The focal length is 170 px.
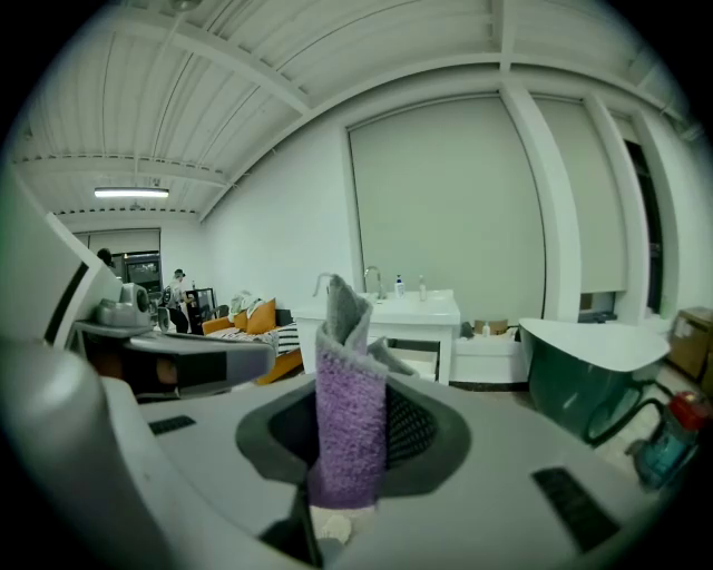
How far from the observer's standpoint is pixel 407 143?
1211mm

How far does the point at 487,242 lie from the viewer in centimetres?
108.9

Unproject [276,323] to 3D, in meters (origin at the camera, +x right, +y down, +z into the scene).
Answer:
(-0.940, 0.422, 1.809)

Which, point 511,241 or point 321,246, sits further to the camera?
point 321,246

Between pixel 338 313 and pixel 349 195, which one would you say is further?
pixel 349 195

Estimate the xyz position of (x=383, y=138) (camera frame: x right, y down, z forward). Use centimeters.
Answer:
(24.2, -141.6, 129.0)

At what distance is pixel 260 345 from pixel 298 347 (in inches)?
61.36

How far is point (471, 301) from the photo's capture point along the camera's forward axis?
3.940 feet

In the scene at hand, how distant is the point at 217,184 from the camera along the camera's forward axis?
1.964 metres

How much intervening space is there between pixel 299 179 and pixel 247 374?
1.997 metres

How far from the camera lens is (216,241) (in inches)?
106.37

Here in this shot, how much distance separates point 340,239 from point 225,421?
1.473 meters

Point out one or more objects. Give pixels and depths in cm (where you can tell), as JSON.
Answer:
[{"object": "cloth", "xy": [348, 419]}, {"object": "drawer", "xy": [419, 360], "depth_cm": 80.6}]

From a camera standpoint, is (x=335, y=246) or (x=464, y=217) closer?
(x=464, y=217)

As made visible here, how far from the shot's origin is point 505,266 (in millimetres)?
1053

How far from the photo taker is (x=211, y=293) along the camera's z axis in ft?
9.662

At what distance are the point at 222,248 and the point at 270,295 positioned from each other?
5.713 ft

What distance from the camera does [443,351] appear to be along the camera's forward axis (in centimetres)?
72.5
